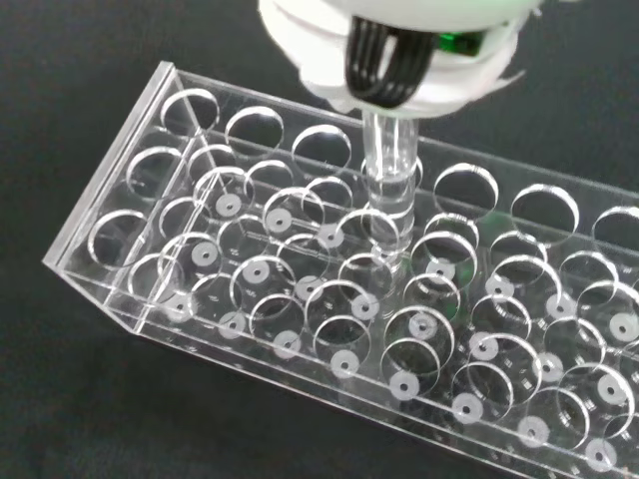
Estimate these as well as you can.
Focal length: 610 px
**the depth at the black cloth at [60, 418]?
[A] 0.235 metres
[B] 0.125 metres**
A

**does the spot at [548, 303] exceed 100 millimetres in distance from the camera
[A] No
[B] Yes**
B

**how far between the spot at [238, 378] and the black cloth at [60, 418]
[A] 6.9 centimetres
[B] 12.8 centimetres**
A

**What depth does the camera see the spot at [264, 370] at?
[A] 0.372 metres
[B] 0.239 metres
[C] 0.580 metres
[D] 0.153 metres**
B

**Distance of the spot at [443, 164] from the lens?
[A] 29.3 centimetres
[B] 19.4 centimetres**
B

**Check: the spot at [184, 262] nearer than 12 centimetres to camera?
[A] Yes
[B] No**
B

